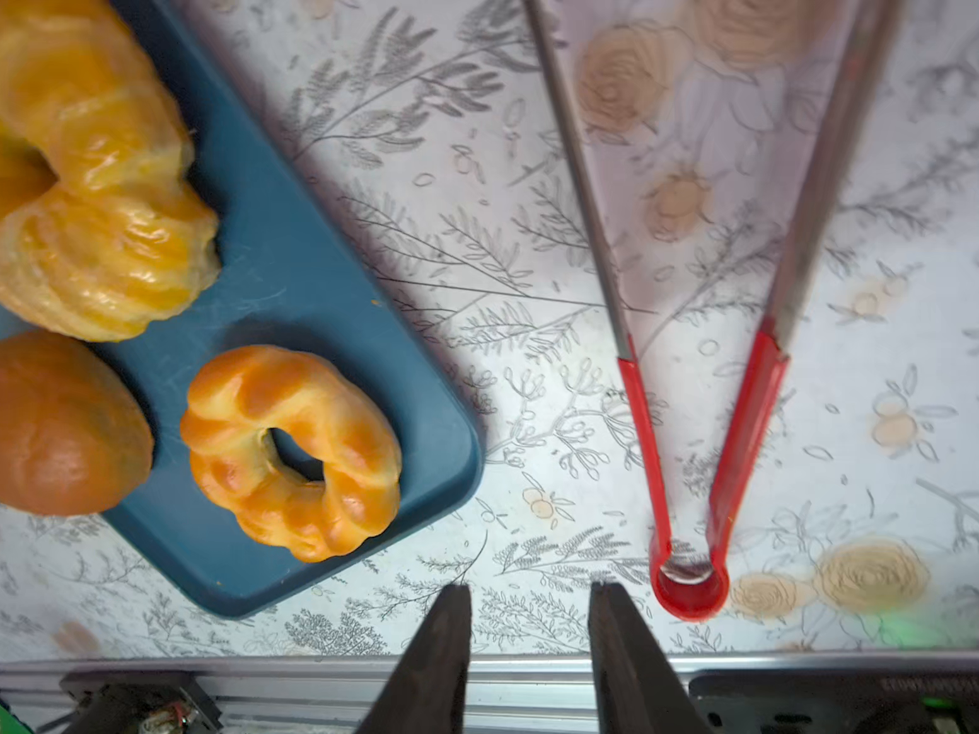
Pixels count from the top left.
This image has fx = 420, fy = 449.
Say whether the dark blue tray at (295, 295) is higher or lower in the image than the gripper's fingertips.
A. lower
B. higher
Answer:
B.
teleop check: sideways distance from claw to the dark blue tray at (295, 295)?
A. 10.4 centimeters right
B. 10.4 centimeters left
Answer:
B.
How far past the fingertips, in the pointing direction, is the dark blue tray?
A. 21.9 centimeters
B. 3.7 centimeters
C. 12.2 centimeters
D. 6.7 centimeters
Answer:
C.
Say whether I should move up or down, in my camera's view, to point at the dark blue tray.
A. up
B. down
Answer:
A.
